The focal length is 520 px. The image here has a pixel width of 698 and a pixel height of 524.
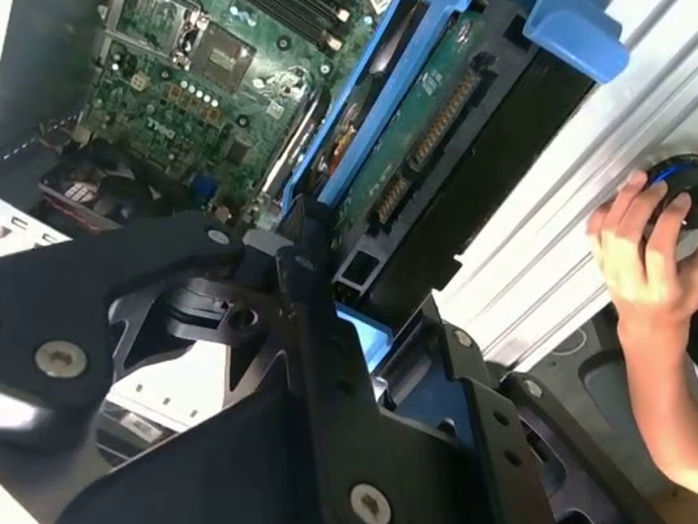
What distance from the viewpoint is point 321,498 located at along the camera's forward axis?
6.1 cm

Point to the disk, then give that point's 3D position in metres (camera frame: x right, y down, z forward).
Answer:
[428, 126], at (0.017, -0.029, 0.113)

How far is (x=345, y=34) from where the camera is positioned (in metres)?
0.403

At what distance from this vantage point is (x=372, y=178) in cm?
13.2

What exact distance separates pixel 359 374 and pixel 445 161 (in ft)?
0.174

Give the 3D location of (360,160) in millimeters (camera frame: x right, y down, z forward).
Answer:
(3, -28, 144)

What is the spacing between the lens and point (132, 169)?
16.39 inches

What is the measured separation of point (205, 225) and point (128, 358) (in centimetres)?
3.2

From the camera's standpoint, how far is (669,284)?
438 millimetres

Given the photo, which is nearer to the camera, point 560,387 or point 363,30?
point 363,30

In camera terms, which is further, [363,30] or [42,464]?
[363,30]

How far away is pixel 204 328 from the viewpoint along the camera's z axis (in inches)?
4.30

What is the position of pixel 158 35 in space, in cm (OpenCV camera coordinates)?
(-15.3, -18.2, 41.2)

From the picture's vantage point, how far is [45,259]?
0.078 meters

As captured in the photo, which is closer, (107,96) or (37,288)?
(37,288)

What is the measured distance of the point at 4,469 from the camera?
5.8cm

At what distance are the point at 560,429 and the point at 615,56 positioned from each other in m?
0.073

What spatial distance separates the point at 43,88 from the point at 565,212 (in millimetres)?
458
